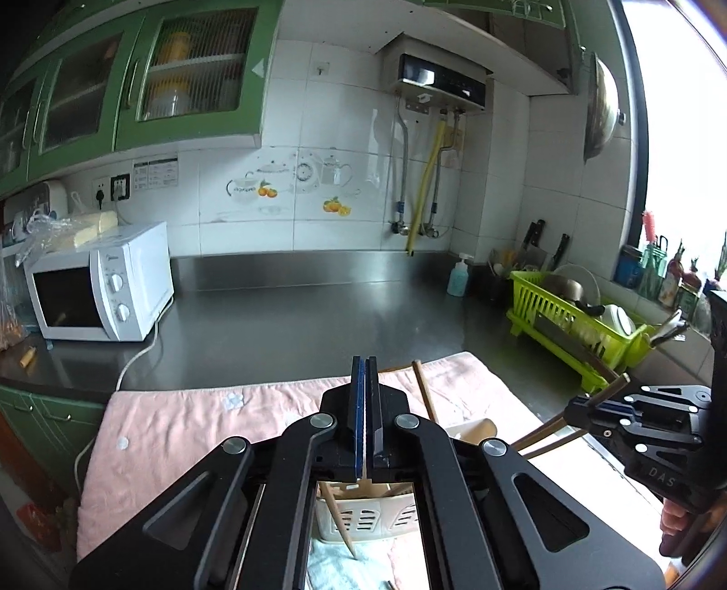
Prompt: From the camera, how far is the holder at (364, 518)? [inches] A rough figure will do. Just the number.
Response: 8

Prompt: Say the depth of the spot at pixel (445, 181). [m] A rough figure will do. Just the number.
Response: 1.01

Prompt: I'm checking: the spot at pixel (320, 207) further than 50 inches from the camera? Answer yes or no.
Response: no

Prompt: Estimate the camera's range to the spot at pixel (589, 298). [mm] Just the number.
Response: 669

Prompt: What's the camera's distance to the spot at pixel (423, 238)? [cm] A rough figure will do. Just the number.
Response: 109

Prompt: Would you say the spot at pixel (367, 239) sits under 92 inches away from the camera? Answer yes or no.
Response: yes

